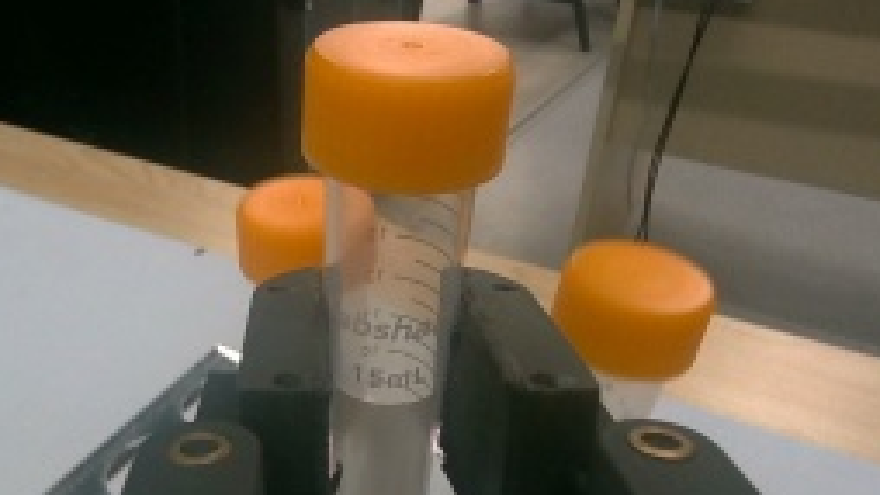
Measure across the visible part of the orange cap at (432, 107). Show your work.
Actual size: about 1.8 cm
Opposite edges: (306, 107), (507, 107)
Size in the image = 507 - 306 = 201 px
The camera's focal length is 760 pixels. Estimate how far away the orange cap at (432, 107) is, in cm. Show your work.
Depth = focal length * actual size / size in the image = 760 * 1.8 / 201 = 6.8 cm
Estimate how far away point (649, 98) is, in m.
1.308
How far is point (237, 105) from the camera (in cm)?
147.1
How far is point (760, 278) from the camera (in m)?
1.651
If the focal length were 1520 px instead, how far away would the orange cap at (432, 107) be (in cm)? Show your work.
Depth = focal length * actual size / size in the image = 1520 * 1.8 / 201 = 13.6 cm
